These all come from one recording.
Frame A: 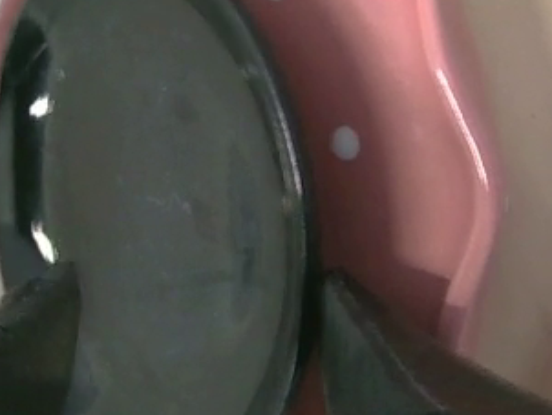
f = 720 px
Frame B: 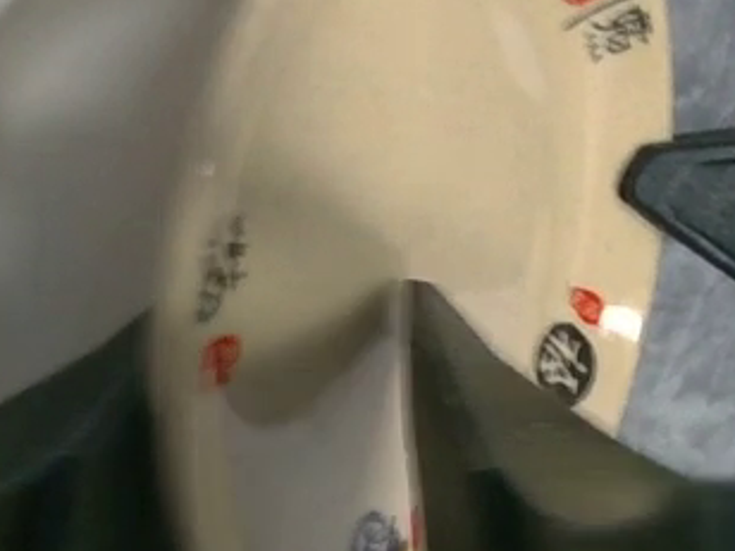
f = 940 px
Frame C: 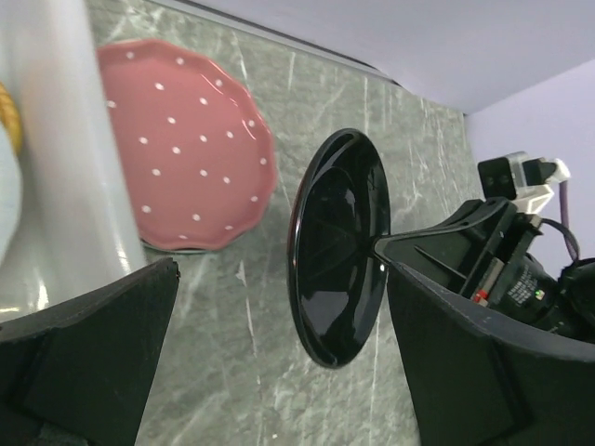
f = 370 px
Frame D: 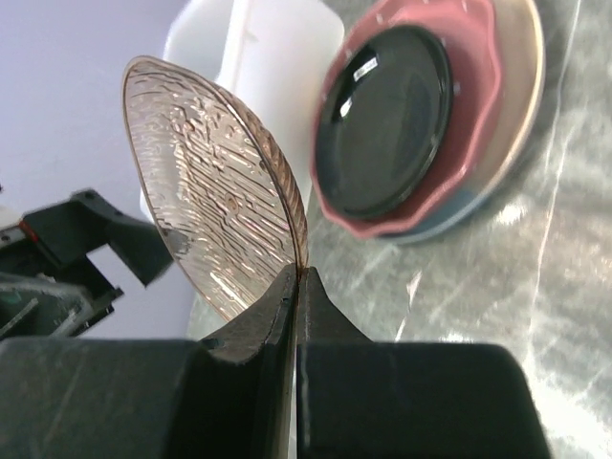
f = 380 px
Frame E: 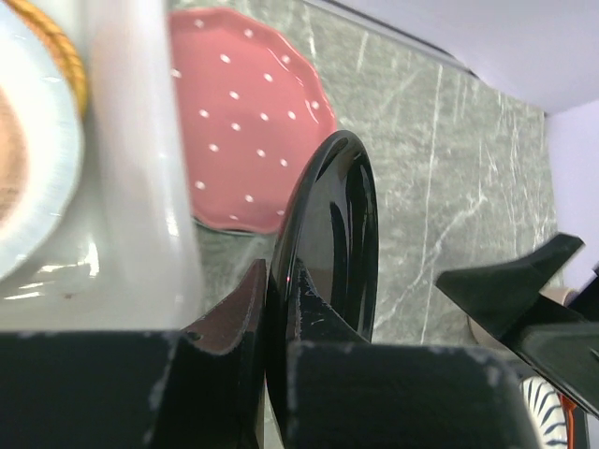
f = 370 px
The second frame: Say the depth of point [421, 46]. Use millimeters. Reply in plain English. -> It's about 156 mm away.
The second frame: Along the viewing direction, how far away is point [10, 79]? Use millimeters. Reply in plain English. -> Depth: 141 mm.
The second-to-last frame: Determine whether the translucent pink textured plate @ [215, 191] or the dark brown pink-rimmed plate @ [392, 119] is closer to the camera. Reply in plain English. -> The translucent pink textured plate is closest.
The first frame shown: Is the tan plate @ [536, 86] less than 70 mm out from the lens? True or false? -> false
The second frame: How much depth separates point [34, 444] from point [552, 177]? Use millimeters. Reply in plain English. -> Around 112 mm deeper.
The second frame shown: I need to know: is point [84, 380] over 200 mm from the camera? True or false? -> false
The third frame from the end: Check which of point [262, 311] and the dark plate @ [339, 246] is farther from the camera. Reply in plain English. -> I'd go with point [262, 311].
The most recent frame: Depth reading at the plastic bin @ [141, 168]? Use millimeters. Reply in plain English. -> It's 184 mm away.
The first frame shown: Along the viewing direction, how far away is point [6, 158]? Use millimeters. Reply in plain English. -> About 223 mm from the camera.
